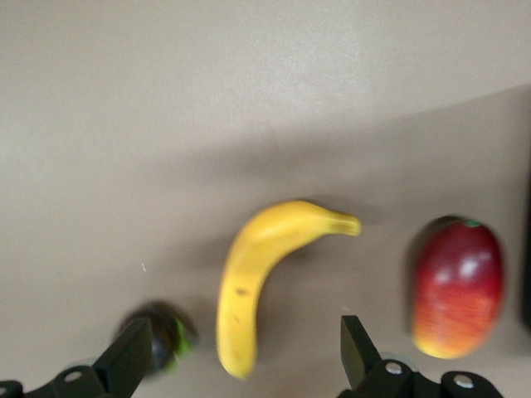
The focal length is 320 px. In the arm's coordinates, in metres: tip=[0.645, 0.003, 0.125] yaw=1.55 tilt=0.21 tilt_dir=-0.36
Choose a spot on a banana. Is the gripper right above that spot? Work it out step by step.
Banana: pixel (258, 278)
Spot straight below the gripper: (263, 248)
Error right in the image: about -0.004 m
Error up in the image: about -0.026 m
Image right, in the arm's axes = (cos(yaw), sin(yaw)) = (cos(1.55), sin(1.55)) = (0.021, 1.000)
Image up, in the arm's axes = (-sin(yaw), cos(yaw)) = (-1.000, 0.021)
Move = error right * image right + error up * image up = -0.004 * (0.021, 1.000) + (-0.026) * (-1.000, 0.021) = (0.026, -0.005) m
Target = tip + move = (0.645, 0.003) + (0.026, -0.005) = (0.671, -0.002) m
Length of the move = sqrt(0.026^2 + (-0.005)^2) = 0.026 m
Lined up (within 0.02 m)? 0.026 >= 0.02, so no
